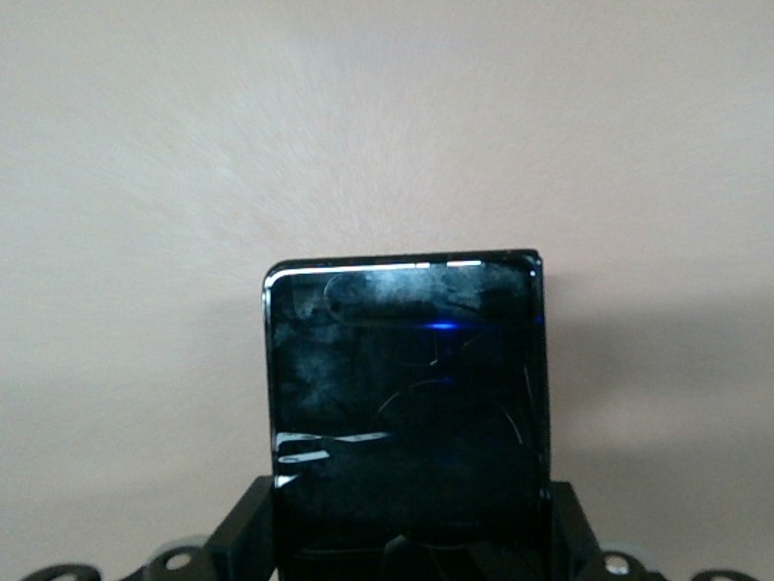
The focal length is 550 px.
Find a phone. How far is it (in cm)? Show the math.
Location: (409, 371)
Edges: (273, 455), (549, 442)
Apparent span = √((549 - 273)² + (455 - 442)²) = 276 px
True span ≈ 7.7 cm
Distance = focal length · true span / apparent span = 550 · 7.7 / 276 = 15.3 cm
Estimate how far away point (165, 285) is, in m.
0.193
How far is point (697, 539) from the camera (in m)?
0.203
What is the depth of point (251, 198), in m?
0.192
